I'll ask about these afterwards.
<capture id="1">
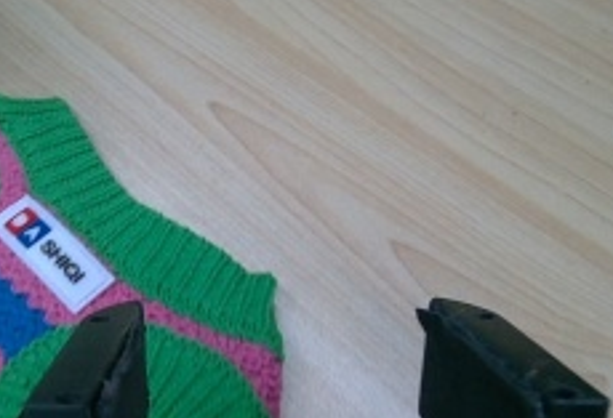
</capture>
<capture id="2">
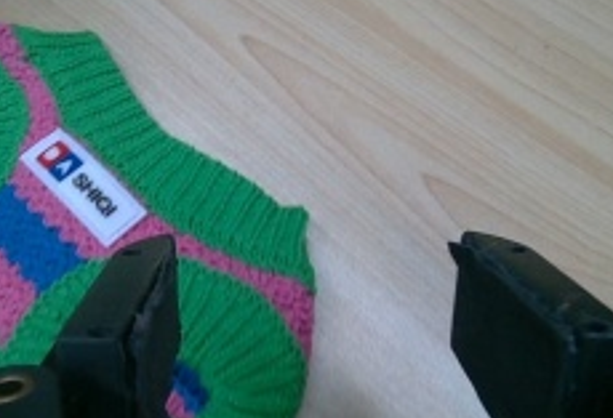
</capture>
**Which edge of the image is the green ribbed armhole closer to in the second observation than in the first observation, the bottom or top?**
top

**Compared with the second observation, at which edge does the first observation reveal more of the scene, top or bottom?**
top

